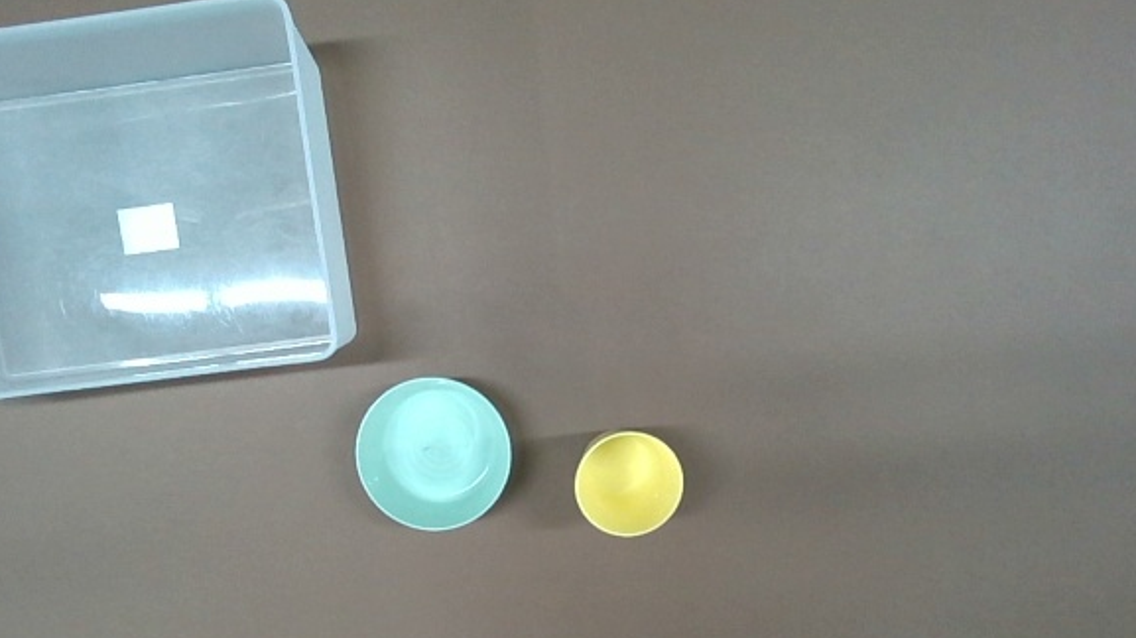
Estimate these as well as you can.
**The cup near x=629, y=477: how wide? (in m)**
about 0.085 meters

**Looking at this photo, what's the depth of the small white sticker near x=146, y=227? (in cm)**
about 60.9 centimeters

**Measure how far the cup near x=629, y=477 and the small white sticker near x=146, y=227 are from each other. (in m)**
about 0.436 meters

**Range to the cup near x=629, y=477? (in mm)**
about 614 millimeters

